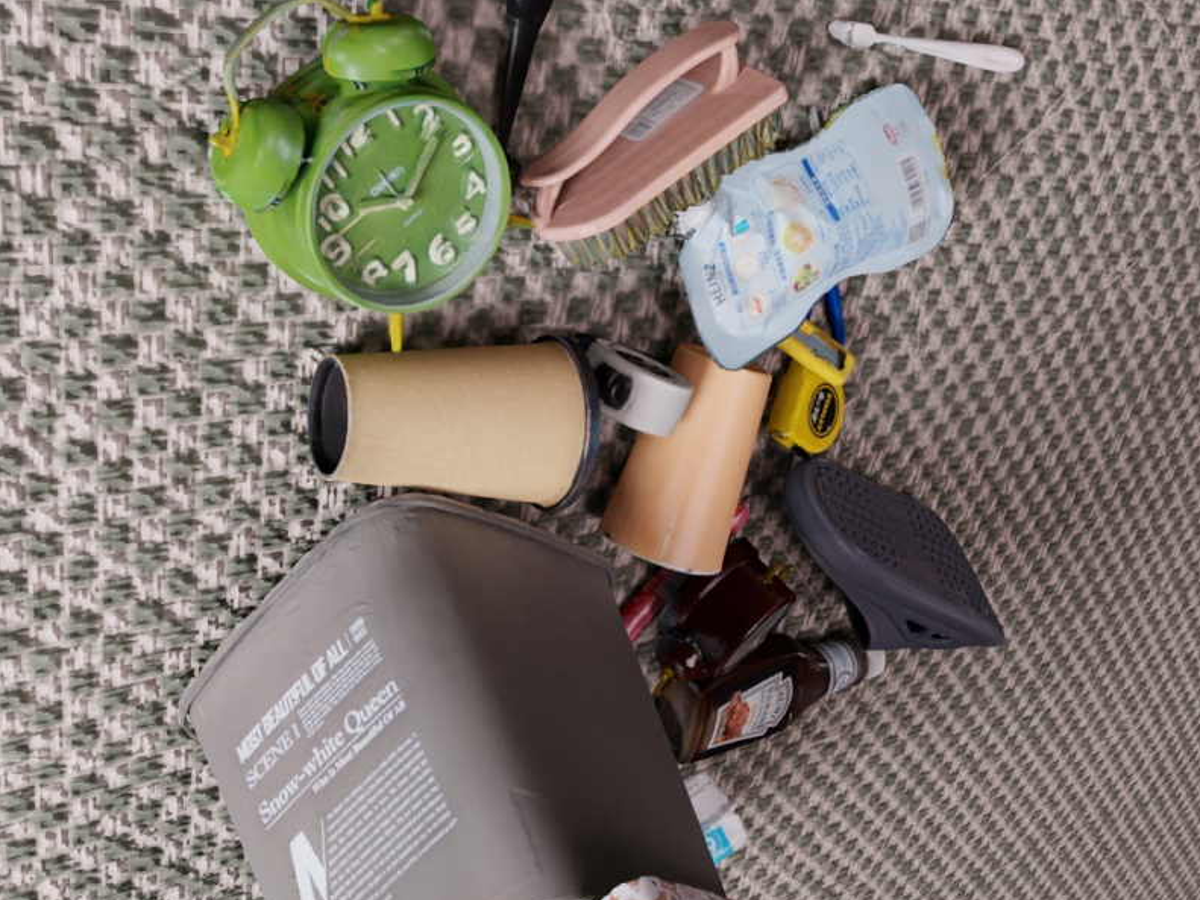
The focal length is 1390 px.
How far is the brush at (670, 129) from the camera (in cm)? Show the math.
Edge pixels: (535, 234), (758, 70)
True size across the line of sight ≈ 14.1 cm
Size in pixels = sqrt((758 - 535)^2 + (234 - 70)^2) = 277 px
Distance = focal length * true size / size in pixels = 1390 * 14.1 / 277 = 70.8 cm
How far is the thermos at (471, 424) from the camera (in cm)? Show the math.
Edge pixels: (307, 422), (600, 422)
True size across the line of sight ≈ 14.8 cm
Size in pixels = 600 - 307 = 293 px
Distance = focal length * true size / size in pixels = 1390 * 14.8 / 293 = 70.2 cm
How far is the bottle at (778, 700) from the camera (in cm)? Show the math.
Edge pixels: (670, 743), (884, 653)
True size across the line of sight ≈ 16.8 cm
Size in pixels = sqrt((884 - 670)^2 + (743 - 653)^2) = 232 px
Distance = focal length * true size / size in pixels = 1390 * 16.8 / 232 = 100.7 cm
